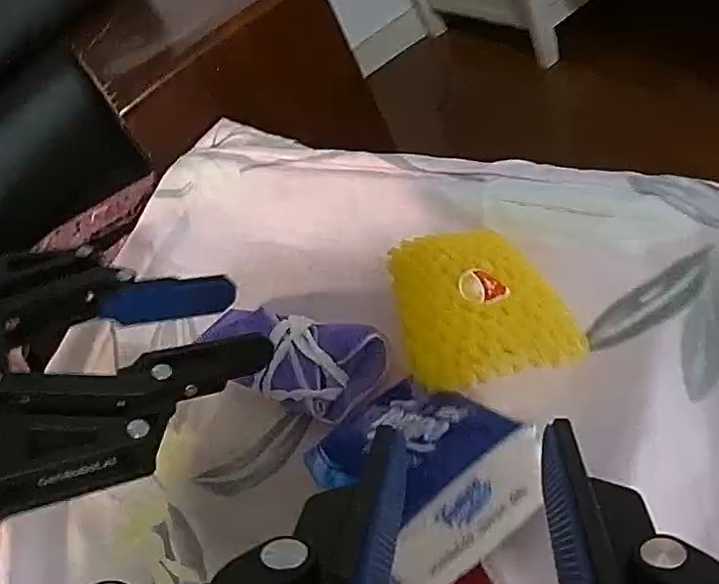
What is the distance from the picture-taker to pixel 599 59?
1071mm

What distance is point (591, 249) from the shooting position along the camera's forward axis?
0.220 metres

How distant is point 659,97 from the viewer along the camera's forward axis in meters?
0.941

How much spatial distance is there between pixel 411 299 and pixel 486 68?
3.658 feet

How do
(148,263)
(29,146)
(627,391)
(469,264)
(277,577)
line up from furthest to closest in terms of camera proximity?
(29,146)
(148,263)
(469,264)
(627,391)
(277,577)

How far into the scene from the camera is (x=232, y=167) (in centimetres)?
36.4

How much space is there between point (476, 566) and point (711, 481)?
0.257 feet

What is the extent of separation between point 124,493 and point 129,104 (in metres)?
0.262

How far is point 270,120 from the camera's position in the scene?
451 mm

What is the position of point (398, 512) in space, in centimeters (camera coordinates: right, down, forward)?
(0.6, 4.1, 10.6)

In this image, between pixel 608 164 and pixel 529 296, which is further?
pixel 608 164

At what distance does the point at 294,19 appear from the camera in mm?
420

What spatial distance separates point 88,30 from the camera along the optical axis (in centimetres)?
65.4

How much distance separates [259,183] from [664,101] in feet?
2.886

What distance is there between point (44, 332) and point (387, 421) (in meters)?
0.145

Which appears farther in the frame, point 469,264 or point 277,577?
point 469,264

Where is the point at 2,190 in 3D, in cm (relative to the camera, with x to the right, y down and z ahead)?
(-51.7, -13.8, 74.2)

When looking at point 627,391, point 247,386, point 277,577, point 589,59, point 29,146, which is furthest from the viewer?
point 589,59

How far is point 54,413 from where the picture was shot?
0.587 feet

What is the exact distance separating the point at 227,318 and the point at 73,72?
2.170ft

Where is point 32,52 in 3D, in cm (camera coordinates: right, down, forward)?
(-49.3, -33.8, 73.7)

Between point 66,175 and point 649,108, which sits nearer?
point 66,175

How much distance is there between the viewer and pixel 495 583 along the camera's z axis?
157 millimetres
